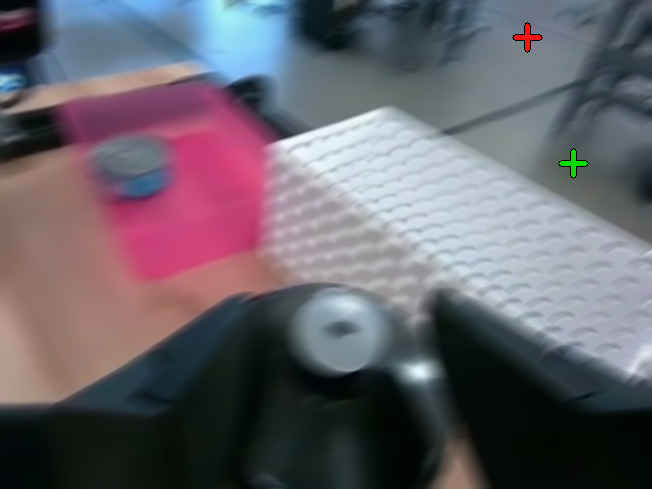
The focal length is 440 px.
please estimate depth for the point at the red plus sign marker About 4.41 m
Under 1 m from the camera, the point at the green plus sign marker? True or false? False
